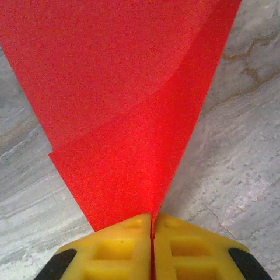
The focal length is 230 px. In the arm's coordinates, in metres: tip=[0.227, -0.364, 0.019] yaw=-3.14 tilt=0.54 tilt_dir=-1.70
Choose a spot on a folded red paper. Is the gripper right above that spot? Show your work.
Folded red paper: pixel (133, 117)
Spot straight below the gripper: (150, 225)
Error right in the picture ≈ -0.007 m
Error up in the picture ≈ 0.044 m
Picture right, in the arm's axes = (cos(yaw), sin(yaw)) = (cos(-3.14), sin(-3.14)) = (-1.000, -0.002)
Picture up, in the arm's axes = (-sin(yaw), cos(yaw)) = (0.002, -1.000)
Move = error right · picture right + error up · picture up = -0.007 · (-1.000, -0.002) + 0.044 · (0.002, -1.000) = (0.007, -0.044) m
Goal = tip + move = (0.227, -0.364) + (0.007, -0.044) = (0.234, -0.408) m
Distance to move = √(0.007² + (-0.044)²) = 0.045 m
Lined up (within 0.02 m)? 0.045 ≥ 0.02, so no
